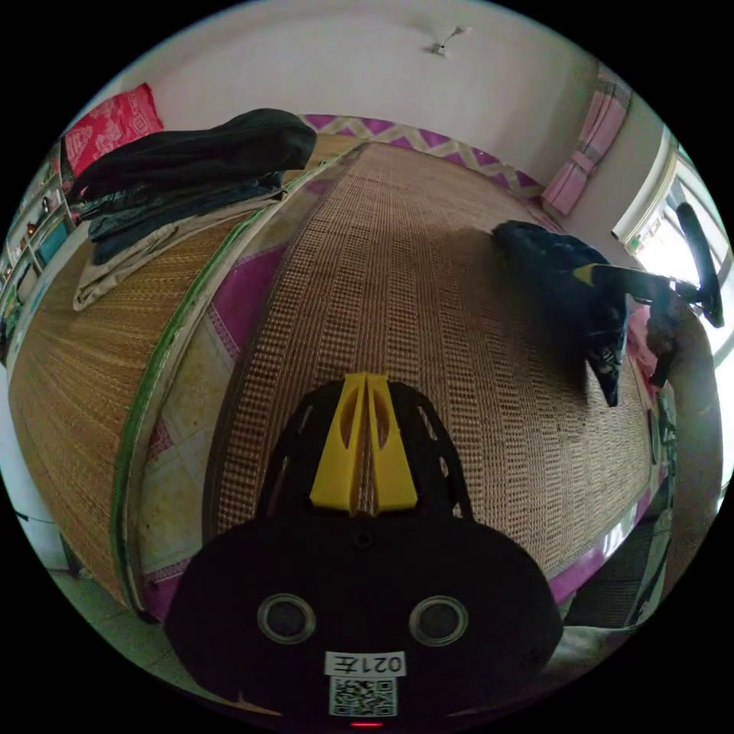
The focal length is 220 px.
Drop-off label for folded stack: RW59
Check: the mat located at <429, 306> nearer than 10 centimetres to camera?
No.
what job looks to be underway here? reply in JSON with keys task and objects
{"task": "folding and stacking clothes", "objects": ["dark garment", "stack of folded clothes"]}
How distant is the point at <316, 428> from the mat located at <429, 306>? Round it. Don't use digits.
Twenty-one centimetres.
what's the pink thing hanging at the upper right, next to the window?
It's a pink curtain gathered in with a tie.
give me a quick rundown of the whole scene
It's a fisheye view of a room with woven mats laid over surfaces and a black gripper with yellow fingertips in the foreground. Folded dark clothes are stacked on the left, and a dark garment lies on the right near a second yellow-tipped gripper. There's a bright window on the right and a plain pale wall at the back.
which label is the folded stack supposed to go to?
The folded stack goes to RW59.
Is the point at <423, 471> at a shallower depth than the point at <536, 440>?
Yes.
